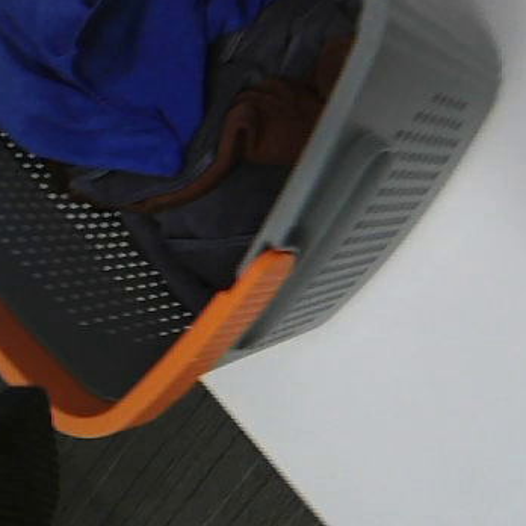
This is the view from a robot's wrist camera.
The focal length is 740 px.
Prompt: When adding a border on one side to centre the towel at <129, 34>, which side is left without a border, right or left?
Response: Right

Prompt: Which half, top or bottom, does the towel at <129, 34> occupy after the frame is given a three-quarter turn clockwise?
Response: Bottom

